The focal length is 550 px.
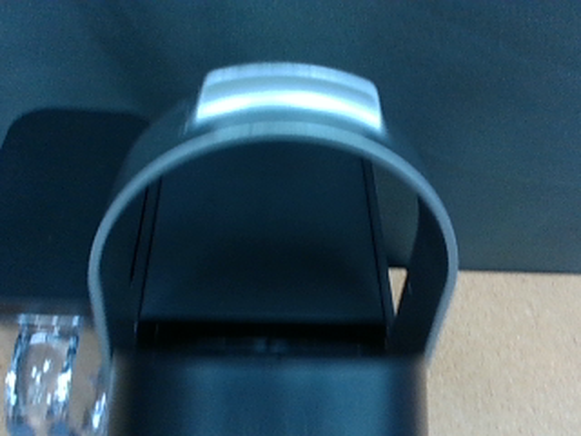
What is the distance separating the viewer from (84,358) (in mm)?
270

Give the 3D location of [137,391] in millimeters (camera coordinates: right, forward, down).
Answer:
(-46, 158, 49)

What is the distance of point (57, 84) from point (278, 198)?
272 mm

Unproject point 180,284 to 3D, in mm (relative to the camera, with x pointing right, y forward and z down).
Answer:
(-54, 254, 30)

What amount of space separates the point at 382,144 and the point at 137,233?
153 millimetres

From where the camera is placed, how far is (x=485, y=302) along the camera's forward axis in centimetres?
62.5

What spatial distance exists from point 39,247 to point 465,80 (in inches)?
12.19

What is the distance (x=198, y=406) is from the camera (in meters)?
0.146

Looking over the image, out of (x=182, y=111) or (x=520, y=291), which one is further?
(x=520, y=291)

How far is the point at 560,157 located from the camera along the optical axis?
459 millimetres

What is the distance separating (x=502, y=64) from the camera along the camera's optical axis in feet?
1.289

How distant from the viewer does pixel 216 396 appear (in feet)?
0.477

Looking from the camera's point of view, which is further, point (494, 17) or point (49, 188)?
point (494, 17)

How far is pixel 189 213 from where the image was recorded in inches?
10.94

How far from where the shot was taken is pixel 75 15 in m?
0.398

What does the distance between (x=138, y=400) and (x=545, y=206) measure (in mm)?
461

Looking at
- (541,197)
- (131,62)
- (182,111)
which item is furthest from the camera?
(541,197)

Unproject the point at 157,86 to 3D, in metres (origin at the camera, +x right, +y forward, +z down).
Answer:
(-0.112, 0.438, -0.103)

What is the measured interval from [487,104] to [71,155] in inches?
11.71

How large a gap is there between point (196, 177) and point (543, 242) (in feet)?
1.409

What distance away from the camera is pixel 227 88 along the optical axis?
15.6 centimetres

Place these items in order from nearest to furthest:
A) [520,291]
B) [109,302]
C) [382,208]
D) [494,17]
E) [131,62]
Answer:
1. [109,302]
2. [494,17]
3. [131,62]
4. [382,208]
5. [520,291]

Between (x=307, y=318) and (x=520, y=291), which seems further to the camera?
(x=520, y=291)
